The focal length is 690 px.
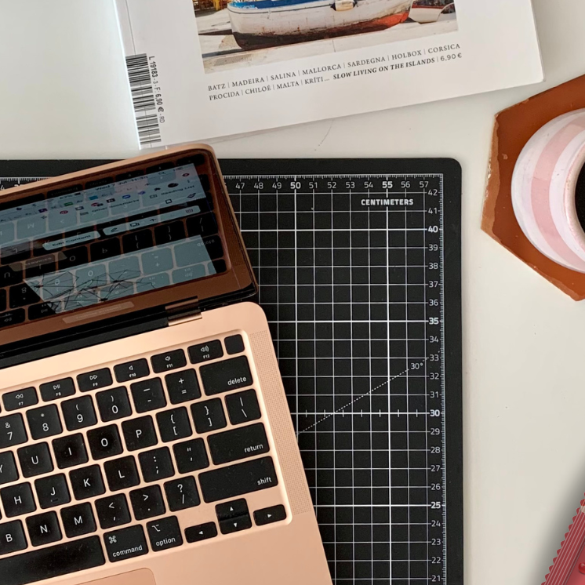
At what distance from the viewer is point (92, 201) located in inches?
20.3

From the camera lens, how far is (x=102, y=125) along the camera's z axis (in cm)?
61

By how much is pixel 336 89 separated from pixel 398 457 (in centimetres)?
32

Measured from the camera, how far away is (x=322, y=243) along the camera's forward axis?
0.61 meters

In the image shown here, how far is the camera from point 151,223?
20.3 inches

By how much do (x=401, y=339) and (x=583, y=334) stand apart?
16 centimetres

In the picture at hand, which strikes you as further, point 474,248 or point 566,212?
point 474,248

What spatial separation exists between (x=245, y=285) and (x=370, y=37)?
24 cm

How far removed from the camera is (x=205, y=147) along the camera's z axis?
50cm

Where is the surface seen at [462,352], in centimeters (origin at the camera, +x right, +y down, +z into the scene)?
(15, 5, 60)

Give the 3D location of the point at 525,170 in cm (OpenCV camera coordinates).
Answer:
(18, -10, 54)

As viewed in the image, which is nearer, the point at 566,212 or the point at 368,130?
the point at 566,212

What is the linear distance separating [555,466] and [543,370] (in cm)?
9

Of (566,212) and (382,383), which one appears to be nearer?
(566,212)

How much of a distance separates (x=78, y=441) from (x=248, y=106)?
1.01 feet

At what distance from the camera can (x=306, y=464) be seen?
1.96ft

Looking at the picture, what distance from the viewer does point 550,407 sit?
591 millimetres

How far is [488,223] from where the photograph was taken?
1.95 ft

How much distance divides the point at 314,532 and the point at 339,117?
35cm

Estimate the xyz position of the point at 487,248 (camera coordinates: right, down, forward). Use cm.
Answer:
(17, -4, 60)

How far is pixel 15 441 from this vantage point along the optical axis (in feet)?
1.77
